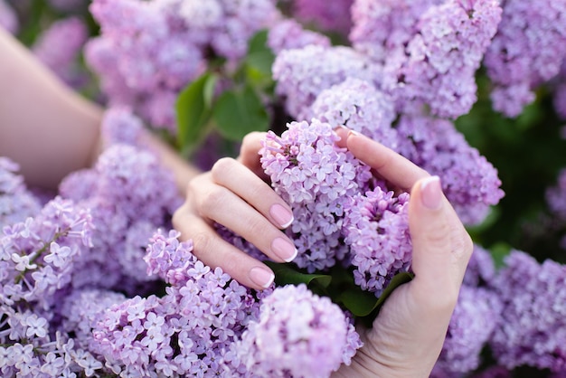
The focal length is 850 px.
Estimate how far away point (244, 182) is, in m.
0.423
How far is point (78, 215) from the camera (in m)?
0.445
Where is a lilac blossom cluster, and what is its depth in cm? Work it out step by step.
Pixel: (415, 143)
Edge pixels: (328, 89), (500, 197)
Size in pixels = sqrt((500 - 328)^2 + (197 - 89)^2) = 203 px
True size ≈ 11.0 cm
Distance = focal length * true size / size in pixels = 850 * 11.0 / 203 = 46.1 cm
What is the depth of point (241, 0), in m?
0.570
